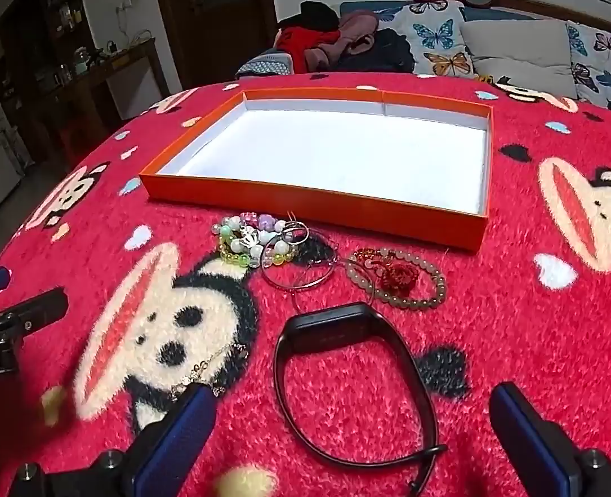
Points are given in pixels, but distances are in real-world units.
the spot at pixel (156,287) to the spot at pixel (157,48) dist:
266 cm.
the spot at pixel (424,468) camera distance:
12 cm.
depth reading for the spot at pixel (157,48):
212 cm.
